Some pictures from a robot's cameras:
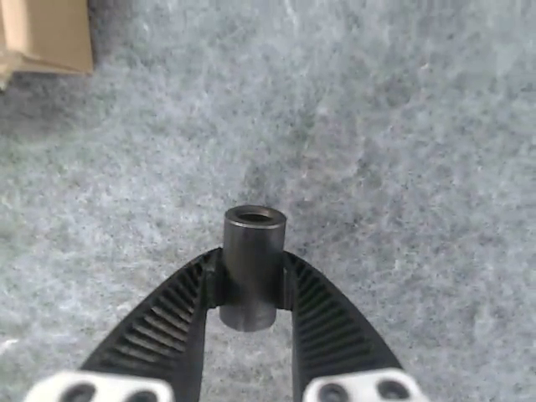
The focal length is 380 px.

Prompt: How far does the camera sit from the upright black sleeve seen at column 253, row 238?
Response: About 11.0 centimeters

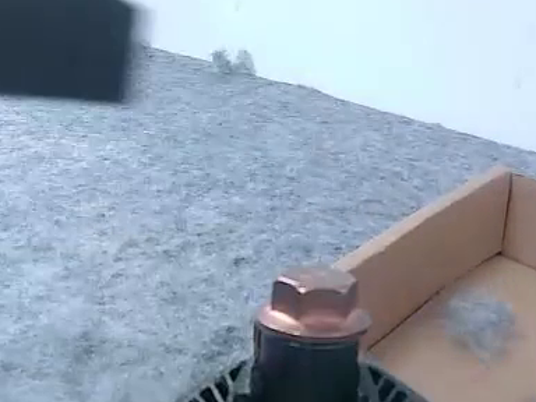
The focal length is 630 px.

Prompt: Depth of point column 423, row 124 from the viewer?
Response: About 41.9 centimeters

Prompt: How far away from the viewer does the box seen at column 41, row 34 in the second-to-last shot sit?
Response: About 9.8 centimeters

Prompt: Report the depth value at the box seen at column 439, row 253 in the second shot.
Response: About 22.6 centimeters

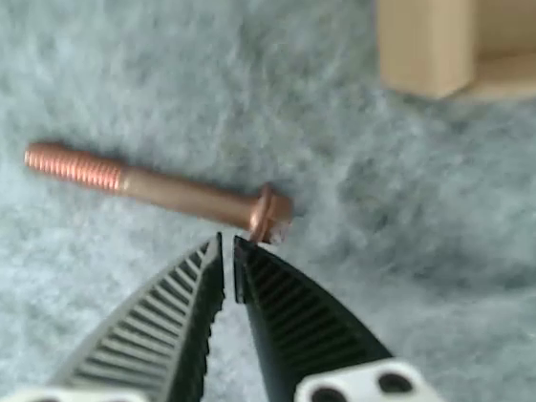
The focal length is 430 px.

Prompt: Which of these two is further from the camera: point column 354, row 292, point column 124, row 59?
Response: Point column 354, row 292

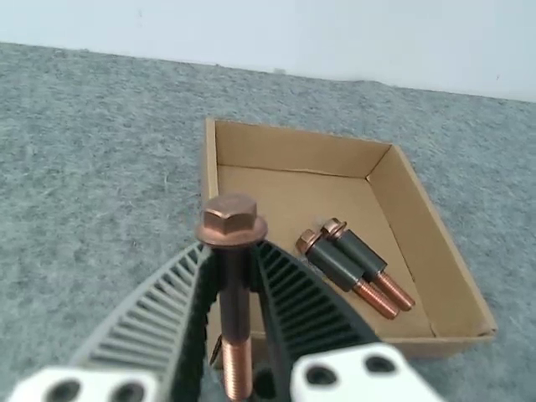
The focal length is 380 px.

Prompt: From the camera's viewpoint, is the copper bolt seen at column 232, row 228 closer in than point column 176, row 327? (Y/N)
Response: N

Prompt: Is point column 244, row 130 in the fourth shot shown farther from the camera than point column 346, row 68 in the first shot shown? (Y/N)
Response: Y

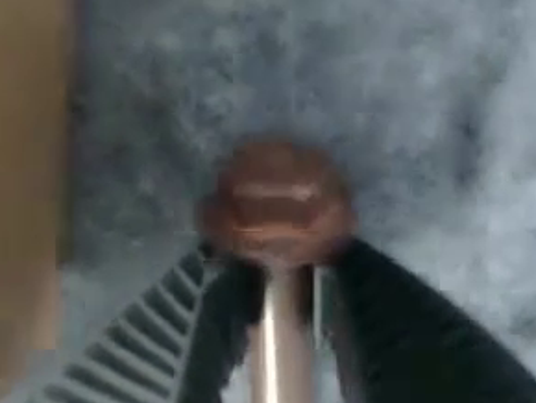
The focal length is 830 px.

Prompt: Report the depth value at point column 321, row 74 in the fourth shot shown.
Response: About 41.1 centimeters

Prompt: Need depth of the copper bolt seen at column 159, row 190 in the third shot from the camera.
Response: About 12.3 centimeters

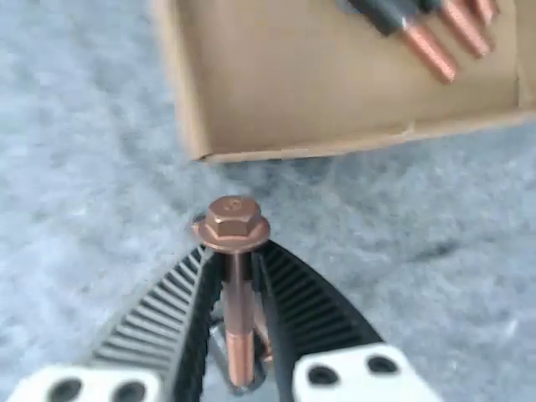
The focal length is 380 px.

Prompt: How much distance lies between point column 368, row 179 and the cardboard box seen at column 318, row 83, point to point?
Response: About 4.5 centimeters

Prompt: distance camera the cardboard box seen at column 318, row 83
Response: About 15.8 centimeters

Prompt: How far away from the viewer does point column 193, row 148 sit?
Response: About 15.9 centimeters

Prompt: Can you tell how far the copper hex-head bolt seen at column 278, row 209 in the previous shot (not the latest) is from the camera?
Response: About 10.9 centimeters

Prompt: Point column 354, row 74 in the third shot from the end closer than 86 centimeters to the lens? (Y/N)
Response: Y

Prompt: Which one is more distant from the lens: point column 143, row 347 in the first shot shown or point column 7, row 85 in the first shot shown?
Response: Point column 7, row 85 in the first shot shown

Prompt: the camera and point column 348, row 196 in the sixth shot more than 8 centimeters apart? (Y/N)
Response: Y

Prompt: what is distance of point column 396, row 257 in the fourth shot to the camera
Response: About 25.4 centimeters

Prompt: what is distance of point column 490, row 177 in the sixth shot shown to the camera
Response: About 15.7 centimeters

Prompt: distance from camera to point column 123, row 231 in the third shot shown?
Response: About 13.0 centimeters

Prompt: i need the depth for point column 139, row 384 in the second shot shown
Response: About 20.0 centimeters

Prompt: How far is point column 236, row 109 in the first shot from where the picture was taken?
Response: About 12.9 centimeters

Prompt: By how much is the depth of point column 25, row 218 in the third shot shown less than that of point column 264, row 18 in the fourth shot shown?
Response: 22.6 centimeters

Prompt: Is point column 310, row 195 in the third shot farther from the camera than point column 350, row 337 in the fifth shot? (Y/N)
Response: Y

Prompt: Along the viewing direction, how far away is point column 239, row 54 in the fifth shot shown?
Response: About 10.2 centimeters

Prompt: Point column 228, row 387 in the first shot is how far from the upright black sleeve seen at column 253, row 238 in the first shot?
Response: About 7.5 centimeters

